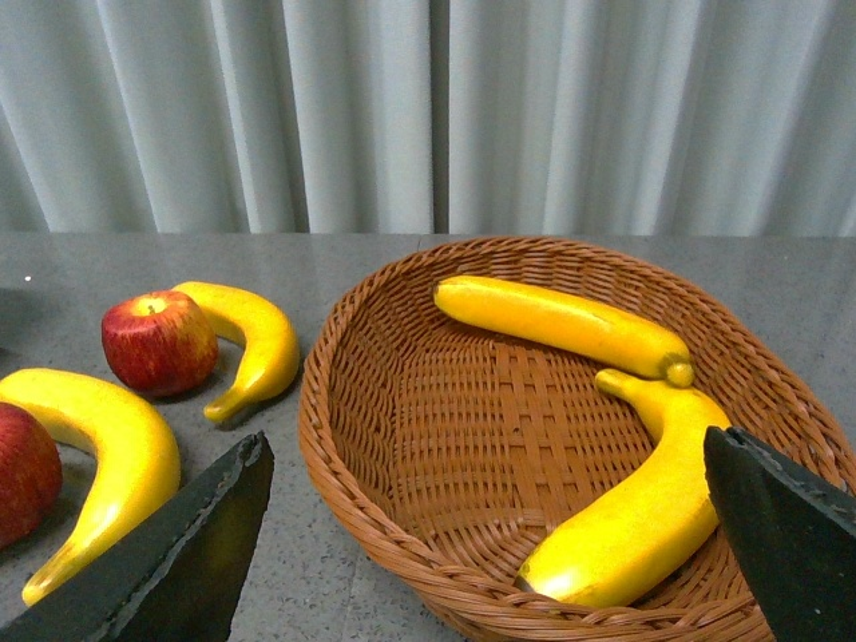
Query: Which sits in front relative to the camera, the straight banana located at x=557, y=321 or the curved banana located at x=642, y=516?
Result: The curved banana
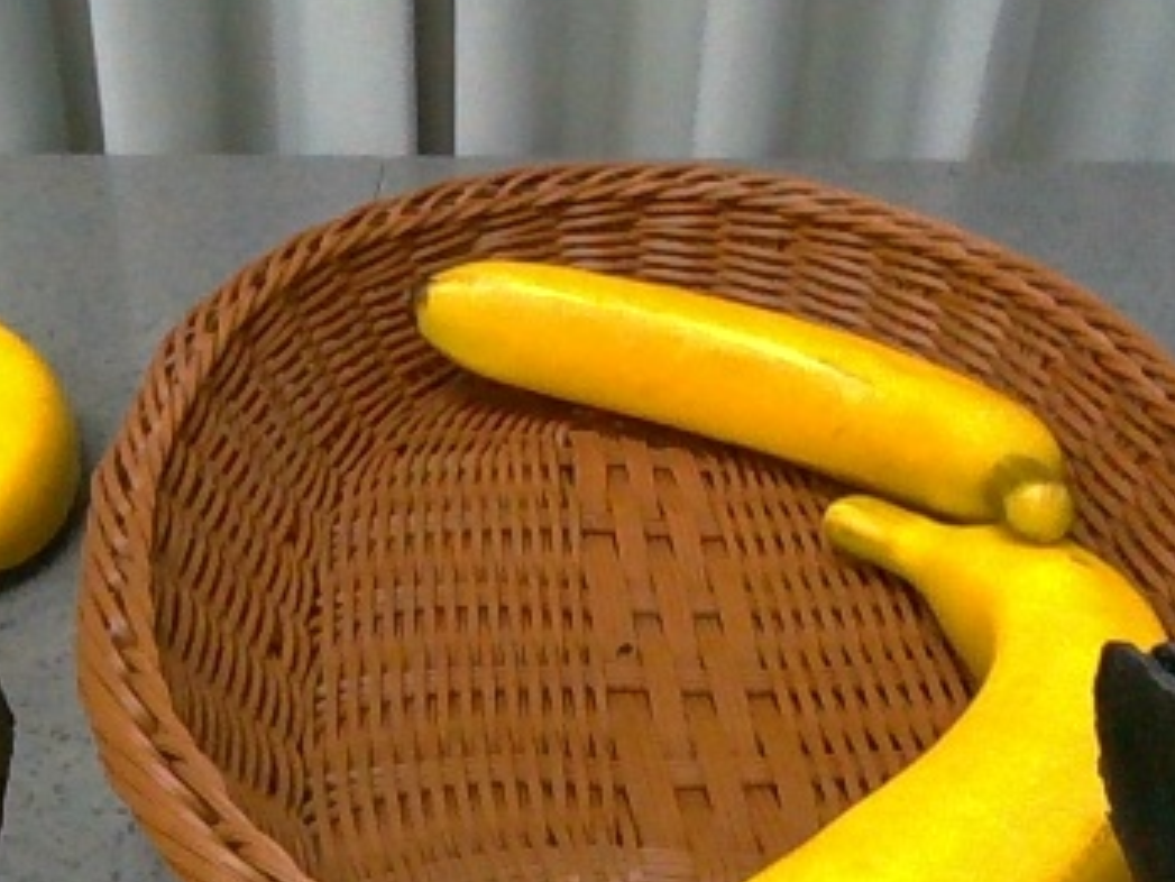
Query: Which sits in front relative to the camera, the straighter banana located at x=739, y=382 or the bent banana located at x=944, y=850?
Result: The bent banana
